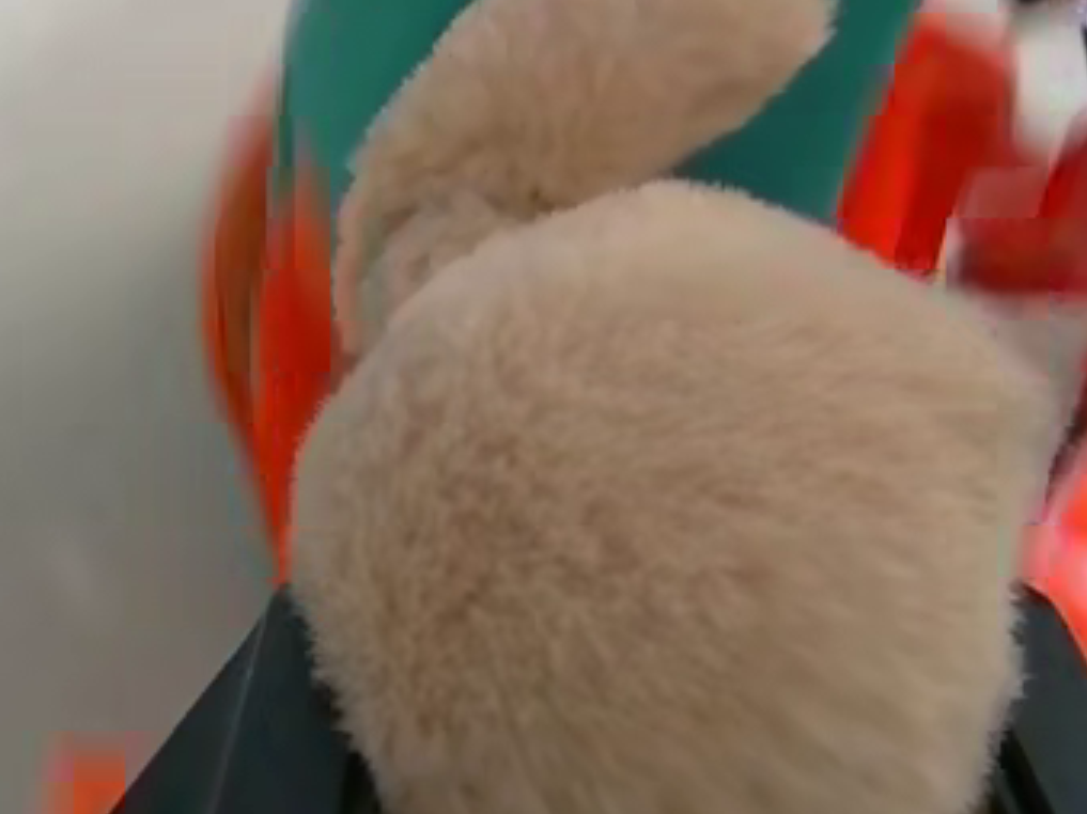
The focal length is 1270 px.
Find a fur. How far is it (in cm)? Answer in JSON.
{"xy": [665, 668], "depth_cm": 6.1}
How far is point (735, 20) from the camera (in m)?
0.091
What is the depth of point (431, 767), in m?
0.063
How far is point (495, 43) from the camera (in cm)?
9.4
